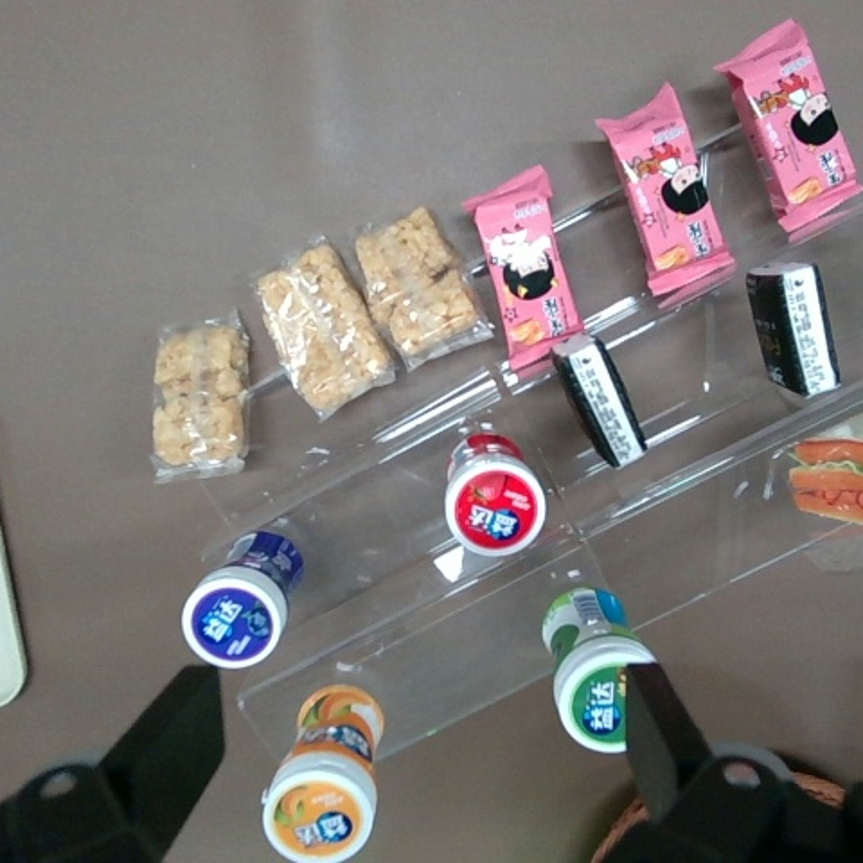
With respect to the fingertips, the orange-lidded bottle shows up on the left side of the frame.
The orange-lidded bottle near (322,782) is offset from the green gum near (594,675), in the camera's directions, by 13 cm to the left, 6 cm down and 1 cm forward.
